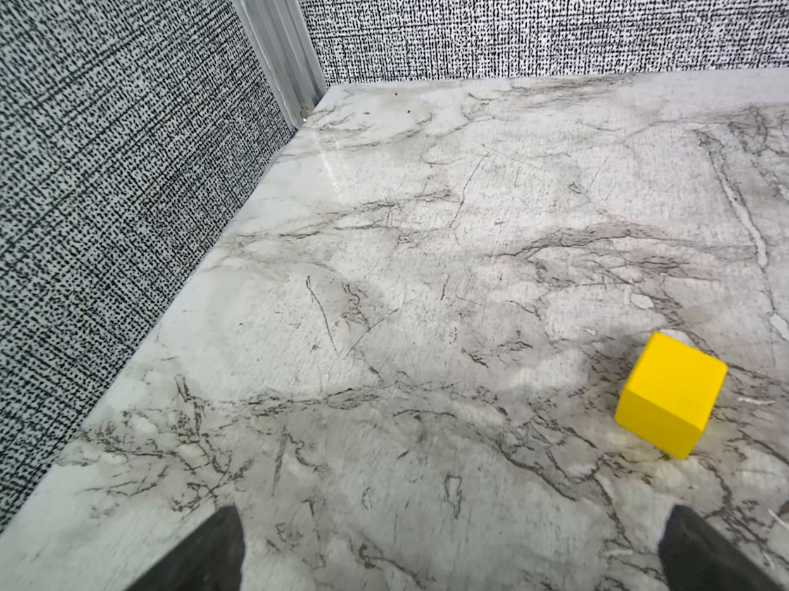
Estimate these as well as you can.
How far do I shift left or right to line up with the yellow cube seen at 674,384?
right 87 millimeters
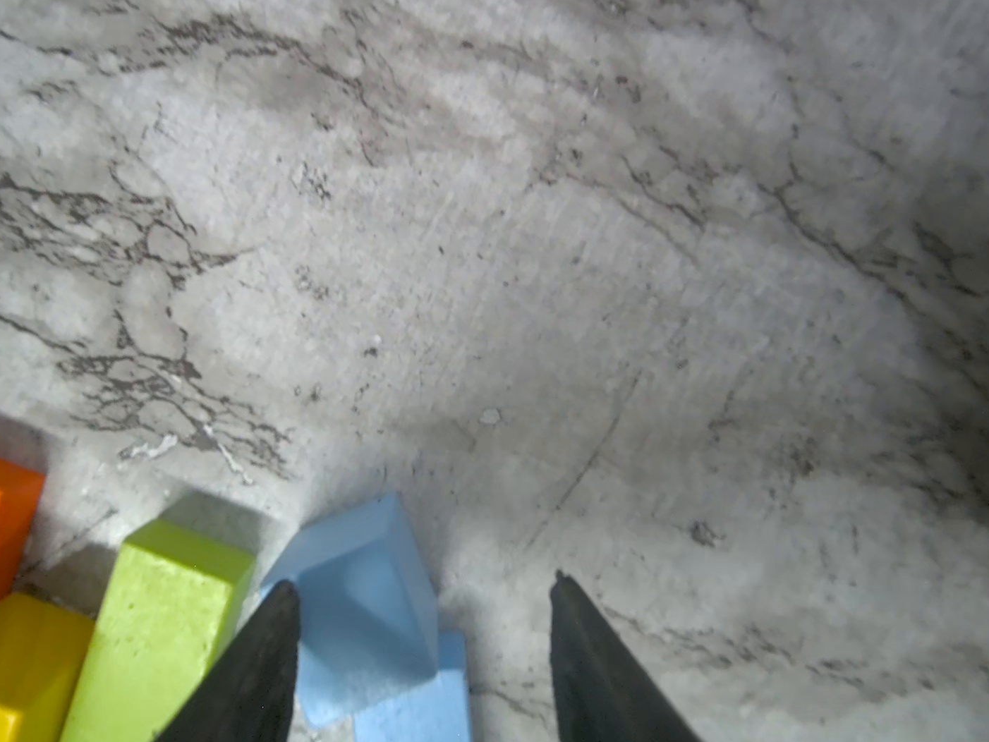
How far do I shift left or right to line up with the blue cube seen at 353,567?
left 17 millimeters
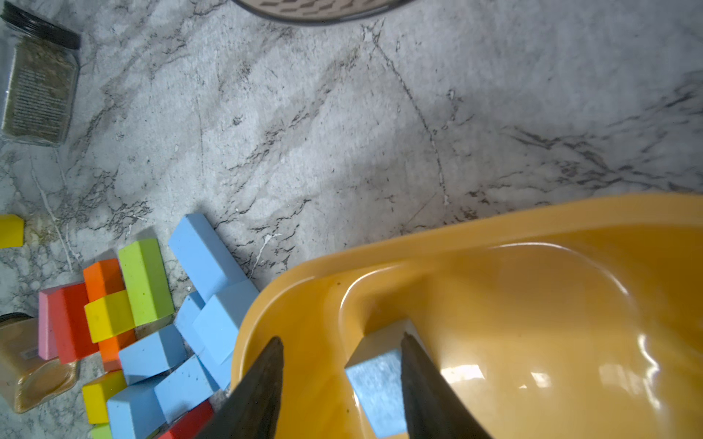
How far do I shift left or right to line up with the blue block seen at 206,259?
left 94 millimeters
